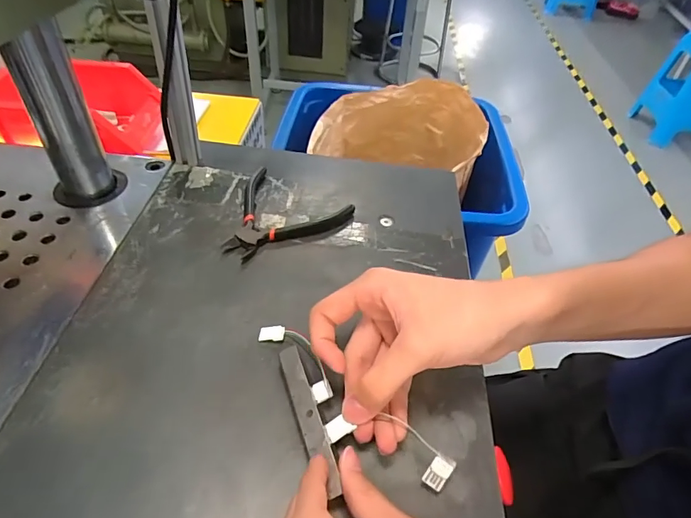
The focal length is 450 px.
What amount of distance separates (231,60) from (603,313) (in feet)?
8.676

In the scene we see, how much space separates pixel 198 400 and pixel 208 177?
9.39 inches

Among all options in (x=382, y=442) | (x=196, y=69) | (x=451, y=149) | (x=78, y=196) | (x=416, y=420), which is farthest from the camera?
(x=196, y=69)

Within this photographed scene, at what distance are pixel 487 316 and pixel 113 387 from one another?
0.781 feet

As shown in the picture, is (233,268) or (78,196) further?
(78,196)

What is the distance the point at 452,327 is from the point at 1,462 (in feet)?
0.862

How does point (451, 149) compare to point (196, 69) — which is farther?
point (196, 69)

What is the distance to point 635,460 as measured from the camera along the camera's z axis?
1.200ft

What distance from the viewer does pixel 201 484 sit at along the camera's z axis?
255 millimetres

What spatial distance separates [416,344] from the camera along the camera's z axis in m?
0.252

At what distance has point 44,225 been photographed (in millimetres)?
386

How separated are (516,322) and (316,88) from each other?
2.837 feet

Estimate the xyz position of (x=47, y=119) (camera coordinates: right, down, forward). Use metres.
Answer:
(-0.241, -0.113, 0.363)

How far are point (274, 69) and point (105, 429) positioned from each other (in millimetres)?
2620

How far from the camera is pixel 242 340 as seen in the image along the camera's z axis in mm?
322

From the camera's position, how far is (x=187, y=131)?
43.8 centimetres

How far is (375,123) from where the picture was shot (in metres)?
0.987

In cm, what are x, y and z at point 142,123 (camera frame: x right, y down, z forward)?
(-24.4, -16.3, 53.9)

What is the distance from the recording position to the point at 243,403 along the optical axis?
0.292 meters

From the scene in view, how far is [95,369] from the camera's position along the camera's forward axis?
0.972 ft

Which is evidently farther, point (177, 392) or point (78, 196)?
point (78, 196)

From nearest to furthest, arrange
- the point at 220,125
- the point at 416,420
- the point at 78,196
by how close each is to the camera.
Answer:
the point at 416,420, the point at 78,196, the point at 220,125

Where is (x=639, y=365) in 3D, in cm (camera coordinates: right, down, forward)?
(28.0, 10.1, 42.6)
